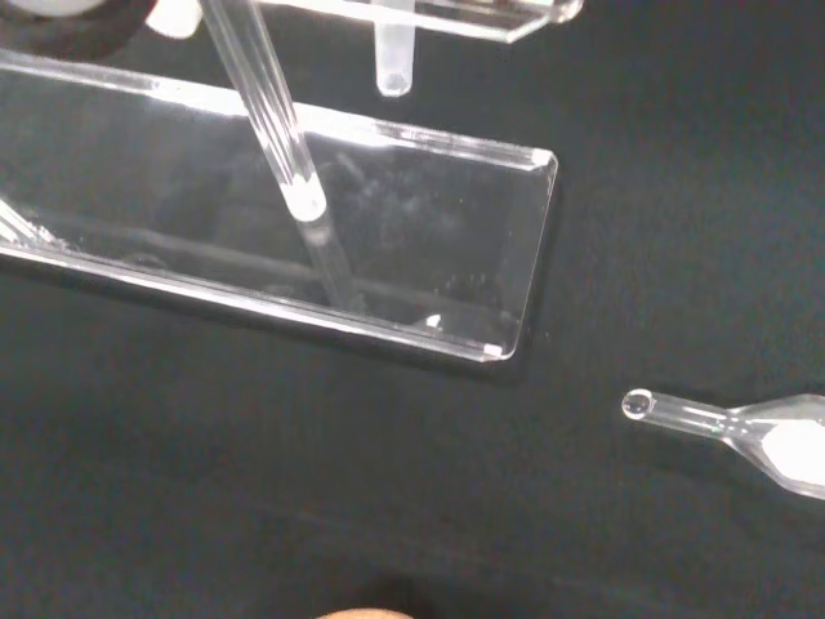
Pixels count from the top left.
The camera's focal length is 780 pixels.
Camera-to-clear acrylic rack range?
34.6 cm.
